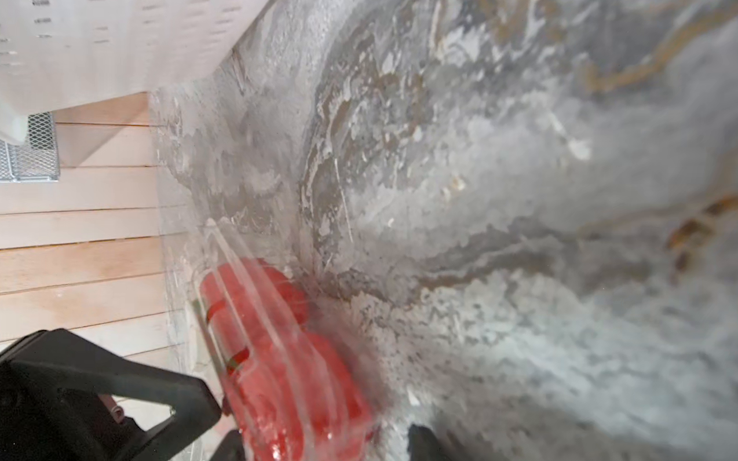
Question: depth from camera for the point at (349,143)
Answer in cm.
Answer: 12.1

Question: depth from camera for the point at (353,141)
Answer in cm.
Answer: 11.8

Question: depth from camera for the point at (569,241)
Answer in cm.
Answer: 6.8

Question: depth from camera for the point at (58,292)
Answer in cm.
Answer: 60.1

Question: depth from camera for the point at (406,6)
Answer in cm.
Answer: 9.4

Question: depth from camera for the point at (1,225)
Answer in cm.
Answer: 54.9

